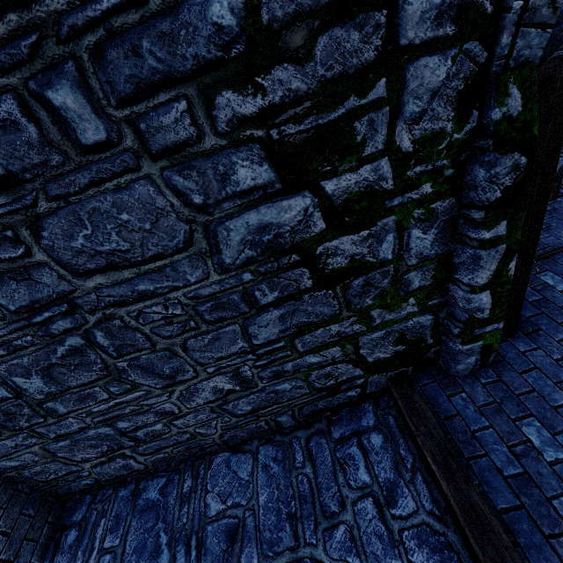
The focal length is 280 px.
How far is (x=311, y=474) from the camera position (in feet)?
10.1

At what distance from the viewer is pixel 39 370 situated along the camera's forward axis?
2.39m

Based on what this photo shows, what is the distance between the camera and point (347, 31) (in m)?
1.42

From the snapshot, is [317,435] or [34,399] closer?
[34,399]

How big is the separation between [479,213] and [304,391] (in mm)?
2362

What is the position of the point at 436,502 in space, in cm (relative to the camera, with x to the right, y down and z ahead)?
(142, 203, 258)

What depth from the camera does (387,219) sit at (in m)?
2.06

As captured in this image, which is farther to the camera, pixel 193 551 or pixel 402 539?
pixel 193 551

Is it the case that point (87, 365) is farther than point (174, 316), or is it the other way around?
point (87, 365)

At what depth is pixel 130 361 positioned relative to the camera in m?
2.48

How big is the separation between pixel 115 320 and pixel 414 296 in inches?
99.9

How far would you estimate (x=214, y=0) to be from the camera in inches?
50.5

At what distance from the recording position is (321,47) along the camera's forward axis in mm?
1438

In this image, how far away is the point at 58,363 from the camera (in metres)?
2.38

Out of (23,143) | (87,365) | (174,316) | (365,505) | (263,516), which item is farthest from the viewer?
(263,516)

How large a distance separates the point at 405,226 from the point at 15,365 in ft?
10.9

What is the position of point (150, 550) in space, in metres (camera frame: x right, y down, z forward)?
(-1.41, 2.90, 3.04)

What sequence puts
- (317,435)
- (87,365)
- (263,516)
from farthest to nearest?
(317,435)
(263,516)
(87,365)

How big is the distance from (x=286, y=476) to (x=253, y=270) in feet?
8.18

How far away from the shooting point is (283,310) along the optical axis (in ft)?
7.92

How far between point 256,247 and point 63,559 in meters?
4.35

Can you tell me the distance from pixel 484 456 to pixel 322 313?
1.90 meters

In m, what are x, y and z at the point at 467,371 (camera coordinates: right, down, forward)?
(2.00, 0.97, 3.02)
